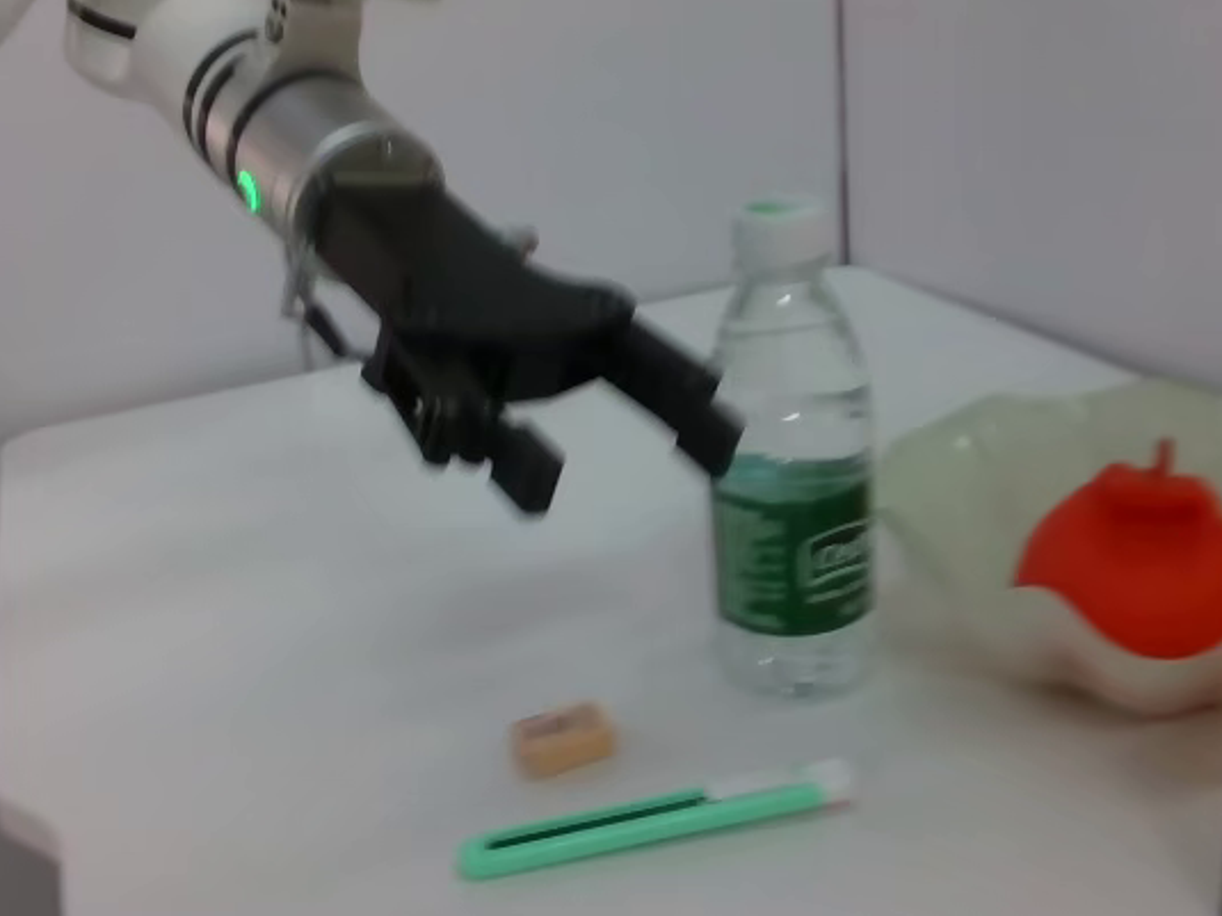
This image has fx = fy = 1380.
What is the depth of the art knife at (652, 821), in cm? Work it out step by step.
Physical size ~ 12.9 cm
Endpoints: (459, 861), (850, 781)
Apparent size = sqrt((850 - 459)**2 + (861 - 781)**2) = 399 px
Depth = focal length * physical size / apparent size = 1380 * 12.9 / 399 = 44.6 cm
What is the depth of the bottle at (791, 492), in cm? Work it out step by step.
Physical size ~ 17.8 cm
Endpoints: (791, 204), (791, 695)
Apparent size = 695 - 204 = 491 px
Depth = focal length * physical size / apparent size = 1380 * 17.8 / 491 = 50.0 cm
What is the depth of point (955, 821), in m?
0.438
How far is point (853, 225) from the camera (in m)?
1.031
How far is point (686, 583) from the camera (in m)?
0.597
